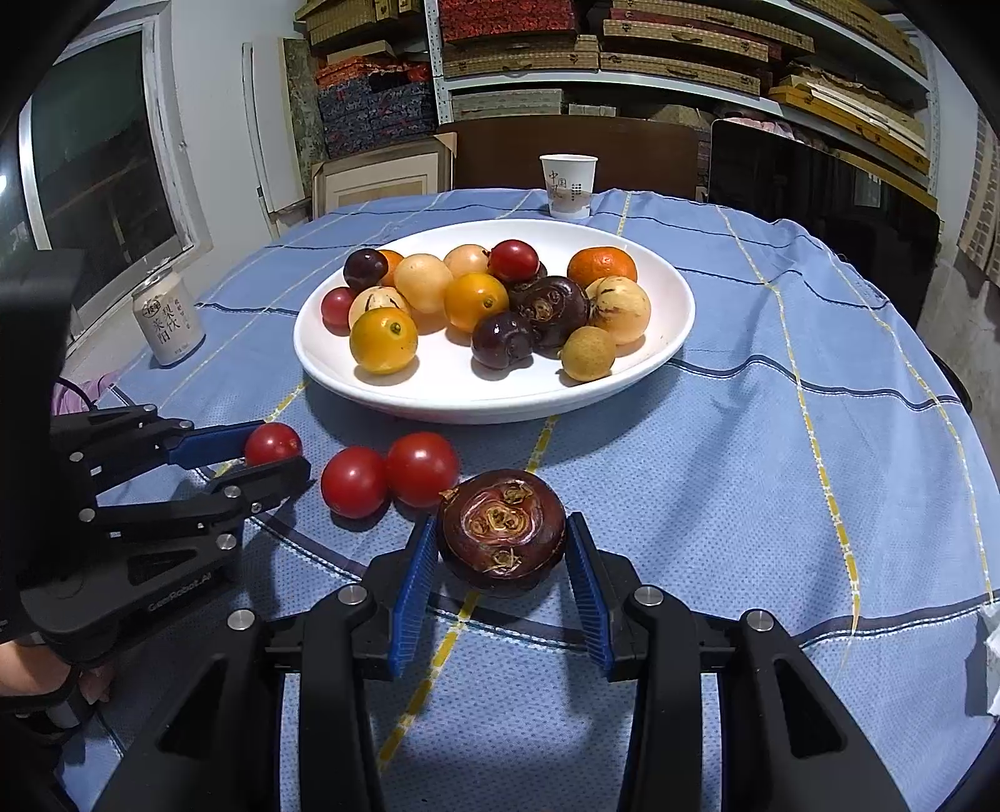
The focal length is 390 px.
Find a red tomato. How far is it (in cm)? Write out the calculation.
Position in the image: (422, 463)
Edge pixels: (395, 493), (447, 441)
Size in pixels = √((447 − 395)² + (493 − 441)²) = 74 px
Actual size ≈ 3.0 cm
Depth = focal length × actual size / size in pixels = 390 × 3.0 / 74 = 15.8 cm
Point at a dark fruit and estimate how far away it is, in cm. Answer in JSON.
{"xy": [501, 523], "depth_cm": 11.2}
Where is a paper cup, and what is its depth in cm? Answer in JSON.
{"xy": [567, 173], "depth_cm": 39.3}
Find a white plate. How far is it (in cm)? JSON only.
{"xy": [442, 387], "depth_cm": 20.2}
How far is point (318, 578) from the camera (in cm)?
13.7
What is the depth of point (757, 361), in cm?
19.5
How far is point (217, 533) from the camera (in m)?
0.10
